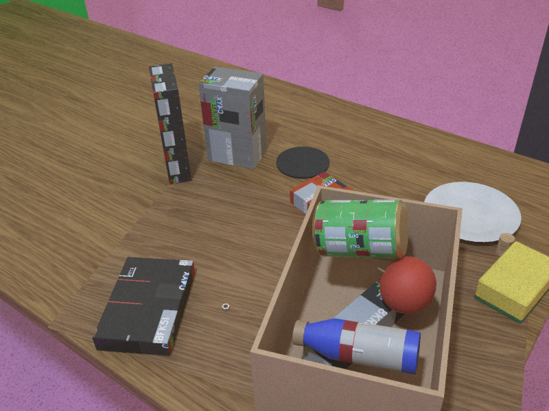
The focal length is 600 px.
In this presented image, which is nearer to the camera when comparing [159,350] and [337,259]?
[159,350]

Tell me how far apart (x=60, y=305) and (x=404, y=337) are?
1.595 feet

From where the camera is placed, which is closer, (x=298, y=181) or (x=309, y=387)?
(x=309, y=387)

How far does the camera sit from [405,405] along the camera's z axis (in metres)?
0.609

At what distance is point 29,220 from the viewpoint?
0.997m

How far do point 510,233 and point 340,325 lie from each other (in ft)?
1.157

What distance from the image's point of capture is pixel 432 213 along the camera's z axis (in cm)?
81.5

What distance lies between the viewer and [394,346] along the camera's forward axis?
2.175 feet

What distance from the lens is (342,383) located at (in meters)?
0.618

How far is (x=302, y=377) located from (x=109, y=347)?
0.286 meters

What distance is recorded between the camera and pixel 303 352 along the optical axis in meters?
0.745

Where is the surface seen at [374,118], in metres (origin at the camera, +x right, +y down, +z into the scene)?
(0.203, -0.177, 1.215)

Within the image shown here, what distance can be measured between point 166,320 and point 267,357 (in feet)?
0.684

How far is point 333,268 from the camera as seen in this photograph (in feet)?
2.902

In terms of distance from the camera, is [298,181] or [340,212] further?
[298,181]

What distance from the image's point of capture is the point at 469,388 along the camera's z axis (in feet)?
2.381

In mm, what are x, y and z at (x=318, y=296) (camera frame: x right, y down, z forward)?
(63, 129, 843)
